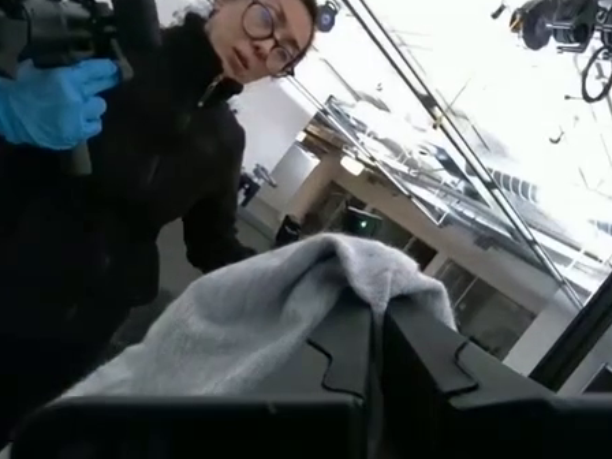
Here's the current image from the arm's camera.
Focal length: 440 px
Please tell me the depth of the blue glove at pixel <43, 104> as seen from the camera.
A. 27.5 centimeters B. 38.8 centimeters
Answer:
B
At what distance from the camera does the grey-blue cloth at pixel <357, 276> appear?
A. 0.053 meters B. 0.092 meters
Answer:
B
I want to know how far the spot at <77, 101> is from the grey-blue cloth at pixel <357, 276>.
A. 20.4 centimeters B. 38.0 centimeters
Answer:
B
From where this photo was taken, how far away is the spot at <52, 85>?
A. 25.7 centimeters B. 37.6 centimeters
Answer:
B
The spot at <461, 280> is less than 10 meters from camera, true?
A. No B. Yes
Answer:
B
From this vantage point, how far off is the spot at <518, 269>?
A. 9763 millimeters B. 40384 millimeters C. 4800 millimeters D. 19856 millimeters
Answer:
C
